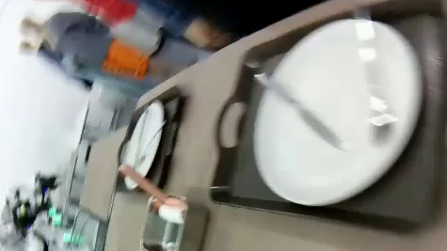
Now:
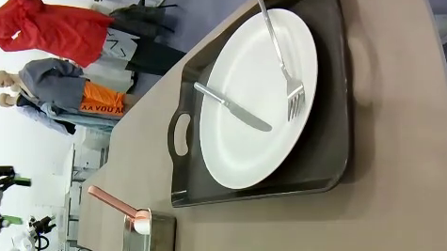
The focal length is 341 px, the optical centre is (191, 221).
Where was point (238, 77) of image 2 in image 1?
[312, 82]
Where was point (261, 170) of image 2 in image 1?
[327, 190]
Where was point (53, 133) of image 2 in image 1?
[68, 88]
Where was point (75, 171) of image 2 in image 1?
[86, 129]
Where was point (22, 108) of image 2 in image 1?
[41, 58]
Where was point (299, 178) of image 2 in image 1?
[370, 210]
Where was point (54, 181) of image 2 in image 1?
[62, 137]
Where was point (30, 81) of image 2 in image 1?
[55, 33]
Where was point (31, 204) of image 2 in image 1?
[36, 156]
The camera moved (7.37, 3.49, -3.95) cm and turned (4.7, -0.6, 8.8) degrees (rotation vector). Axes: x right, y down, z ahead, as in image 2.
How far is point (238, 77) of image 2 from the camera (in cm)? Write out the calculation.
In image 1: (312, 82)
Lens distortion: too large to triangulate
Depth ~ 48.4 cm
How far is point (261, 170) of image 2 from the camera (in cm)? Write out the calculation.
In image 1: (327, 190)
Lens distortion: too large to triangulate
Depth ~ 40.6 cm
